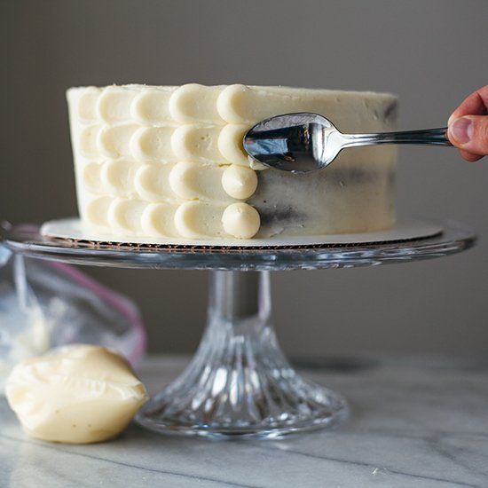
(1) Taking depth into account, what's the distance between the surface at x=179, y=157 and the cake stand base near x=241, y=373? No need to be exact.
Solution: The real-world distance between the surface at x=179, y=157 and the cake stand base near x=241, y=373 is approximately 18 cm.
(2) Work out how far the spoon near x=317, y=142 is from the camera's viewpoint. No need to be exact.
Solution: The distance from the camera to the spoon near x=317, y=142 is 87 cm.
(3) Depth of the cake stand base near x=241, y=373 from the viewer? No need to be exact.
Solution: Measured from the camera, the cake stand base near x=241, y=373 is 98 cm away.
